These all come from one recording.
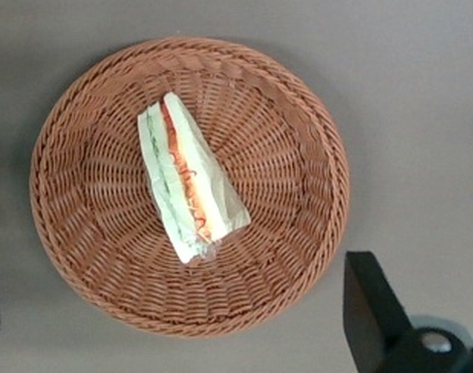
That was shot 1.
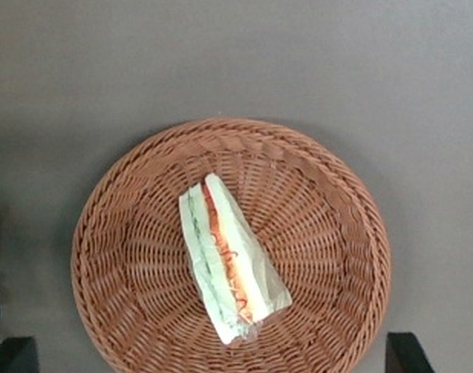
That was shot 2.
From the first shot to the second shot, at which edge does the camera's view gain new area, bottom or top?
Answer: top
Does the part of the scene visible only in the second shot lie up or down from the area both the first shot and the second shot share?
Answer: up
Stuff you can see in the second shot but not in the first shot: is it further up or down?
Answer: up
